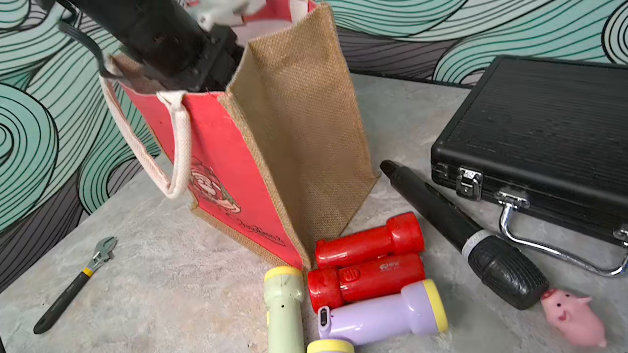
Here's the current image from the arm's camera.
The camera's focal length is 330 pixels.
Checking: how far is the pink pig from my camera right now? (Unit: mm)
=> Roughly 279 mm from the viewpoint.
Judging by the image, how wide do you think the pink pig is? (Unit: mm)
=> Something like 31 mm.
